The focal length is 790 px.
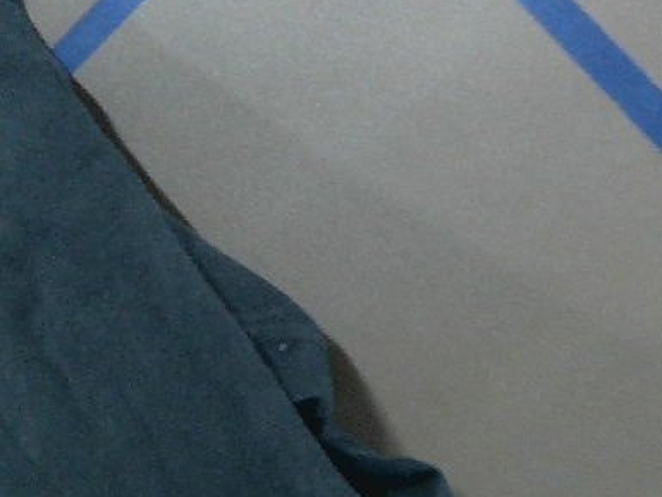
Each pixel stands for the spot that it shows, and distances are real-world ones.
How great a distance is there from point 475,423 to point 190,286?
0.264ft

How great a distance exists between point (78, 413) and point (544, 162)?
0.446 ft

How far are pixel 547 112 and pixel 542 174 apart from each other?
1.5cm

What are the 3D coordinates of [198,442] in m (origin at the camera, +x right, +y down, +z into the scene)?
(-0.033, 0.048, 0.201)

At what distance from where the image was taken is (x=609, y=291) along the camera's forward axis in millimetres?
191

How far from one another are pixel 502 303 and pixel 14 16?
159 mm

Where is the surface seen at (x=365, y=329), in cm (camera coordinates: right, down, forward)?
(0.9, 2.1, 20.7)

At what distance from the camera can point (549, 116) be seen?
19.4 cm

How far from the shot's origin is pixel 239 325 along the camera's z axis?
0.203 metres

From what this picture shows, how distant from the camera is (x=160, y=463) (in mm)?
204

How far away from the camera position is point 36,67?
223mm

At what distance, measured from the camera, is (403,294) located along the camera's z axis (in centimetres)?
20.4

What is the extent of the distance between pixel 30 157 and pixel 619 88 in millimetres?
154

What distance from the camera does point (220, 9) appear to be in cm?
21.6

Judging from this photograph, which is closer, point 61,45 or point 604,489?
point 604,489

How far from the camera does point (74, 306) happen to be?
0.212m

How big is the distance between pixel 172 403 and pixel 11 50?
0.356 ft

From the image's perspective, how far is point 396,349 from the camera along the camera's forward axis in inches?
8.06

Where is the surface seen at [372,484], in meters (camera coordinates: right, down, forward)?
(0.010, 0.056, 0.189)

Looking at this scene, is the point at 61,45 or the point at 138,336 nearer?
the point at 138,336
